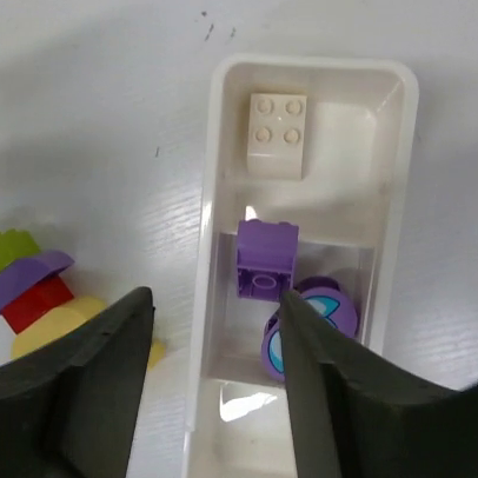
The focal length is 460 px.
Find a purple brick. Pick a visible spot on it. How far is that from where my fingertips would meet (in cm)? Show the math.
Where the fingertips would meet: at (214, 299), depth: about 14.9 cm
Purple brick: at (265, 246), depth: about 24.0 cm
Forward = object depth - fingertip depth = 24.0 - 14.9 = 9.1 cm
Right of the fingertips: about 2.3 cm
Down from the fingertips: about -1.6 cm
Total distance = sqrt(forward^2 + right^2 + down^2) = sqrt(9.1^2 + 2.3^2 + (-1.6)^2) = 9.5 cm
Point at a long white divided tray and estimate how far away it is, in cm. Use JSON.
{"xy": [344, 205], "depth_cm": 28.4}
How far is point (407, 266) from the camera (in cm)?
28.4
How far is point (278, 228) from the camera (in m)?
0.241
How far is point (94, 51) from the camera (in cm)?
29.6
